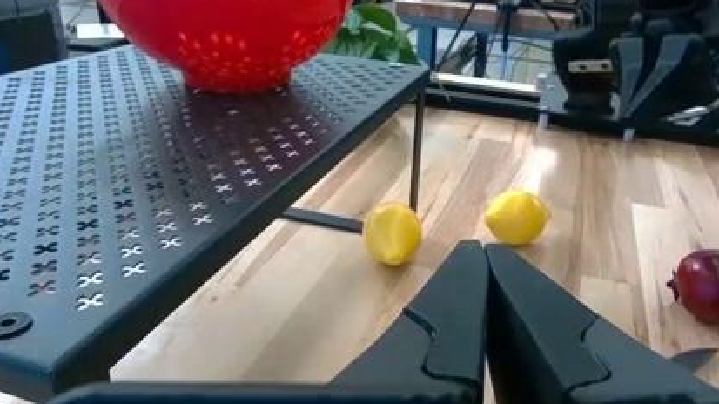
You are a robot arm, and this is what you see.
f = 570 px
Laying a cloth over one half of the frame, left or right, which half leaves the lemon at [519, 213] covered?

right

Which edge of the photo, right or left, is the lemon farther from?

left

